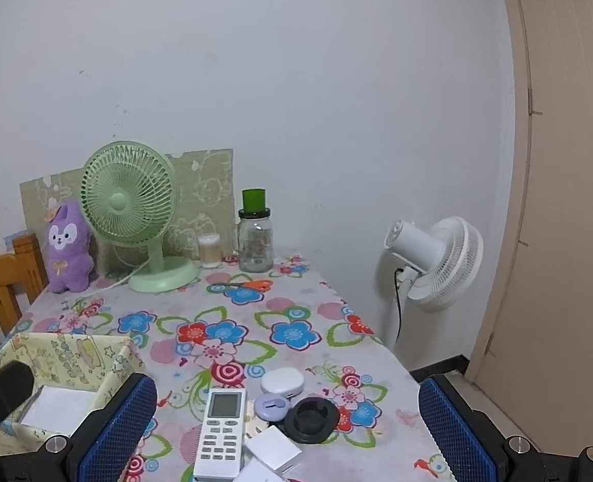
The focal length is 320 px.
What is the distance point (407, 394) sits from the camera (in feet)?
1.163

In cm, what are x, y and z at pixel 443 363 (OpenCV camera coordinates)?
(70.7, 55.9, 129.7)

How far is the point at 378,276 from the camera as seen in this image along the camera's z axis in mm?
1019

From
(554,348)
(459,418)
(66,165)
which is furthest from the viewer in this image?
(554,348)

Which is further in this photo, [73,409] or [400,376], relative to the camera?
[400,376]

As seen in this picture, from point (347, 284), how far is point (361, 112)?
0.531 meters

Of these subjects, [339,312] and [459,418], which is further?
[339,312]

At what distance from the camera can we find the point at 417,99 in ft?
2.846

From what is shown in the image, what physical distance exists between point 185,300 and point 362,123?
66.3 cm

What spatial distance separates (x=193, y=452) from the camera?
26.6 cm

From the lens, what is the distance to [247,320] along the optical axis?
53.0cm

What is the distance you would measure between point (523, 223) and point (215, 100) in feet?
3.761

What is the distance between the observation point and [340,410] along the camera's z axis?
0.334 m

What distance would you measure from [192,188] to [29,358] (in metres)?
0.564

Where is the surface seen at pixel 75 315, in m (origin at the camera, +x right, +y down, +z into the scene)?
(-0.461, 0.138, 0.526)

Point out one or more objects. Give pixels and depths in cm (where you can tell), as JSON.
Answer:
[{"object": "white cube plug", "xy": [273, 451], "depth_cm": 25.4}, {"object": "black ring", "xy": [312, 418]}, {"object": "white oval case", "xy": [282, 380], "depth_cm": 36.1}, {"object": "white floor fan", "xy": [436, 260], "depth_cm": 81.2}, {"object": "lilac case", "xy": [272, 405], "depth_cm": 32.3}, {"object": "white remote", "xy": [221, 435], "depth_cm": 26.3}]

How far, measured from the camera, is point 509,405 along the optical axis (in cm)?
103.0

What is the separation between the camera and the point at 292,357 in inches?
17.07
